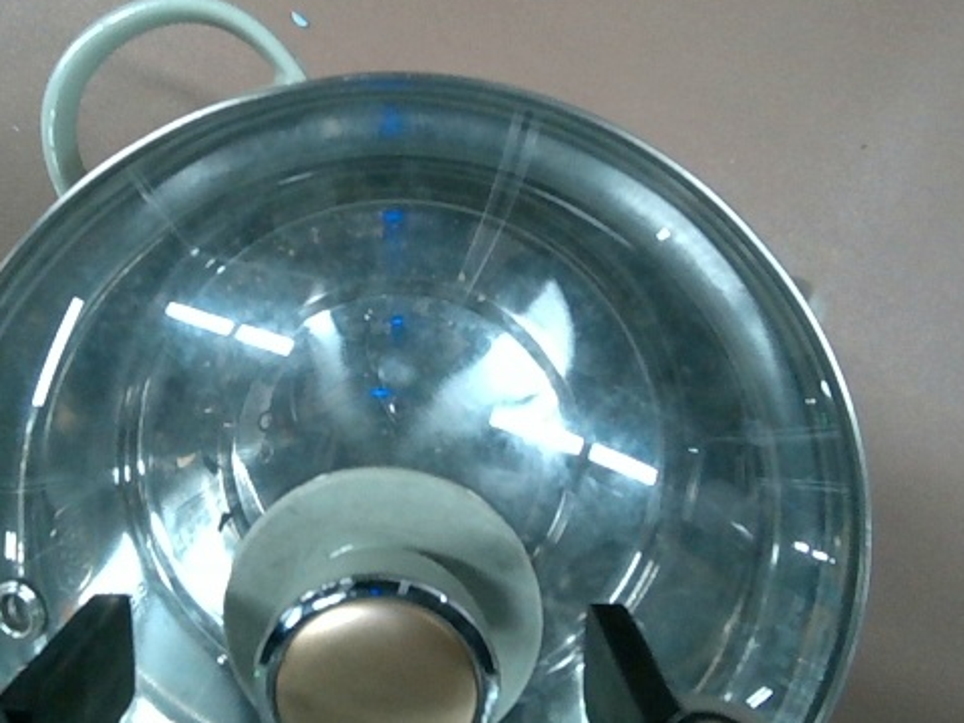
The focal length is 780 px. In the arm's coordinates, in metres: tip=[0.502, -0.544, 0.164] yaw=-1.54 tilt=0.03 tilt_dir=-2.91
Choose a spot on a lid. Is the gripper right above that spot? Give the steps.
Lid: pixel (117, 391)
Where the gripper would land: (359, 644)
Gap right in the image ~ -0.069 m
Gap up in the image ~ 0.045 m
Image right, in the arm's axes = (cos(yaw), sin(yaw)) = (cos(-1.54), sin(-1.54)) = (0.031, -1.000)
Image up, in the arm's axes = (-sin(yaw), cos(yaw)) = (1.000, 0.031)
Move = gap right * image right + gap up * image up = -0.069 * (0.031, -1.000) + 0.045 * (1.000, 0.031) = (0.043, 0.070) m
Target = tip + move = (0.502, -0.544) + (0.043, 0.070) = (0.545, -0.474) m
Length of the move = sqrt(0.043**2 + 0.070**2) = 0.082 m
Lined up (within 0.02 m)? 0.082 >= 0.02, so no
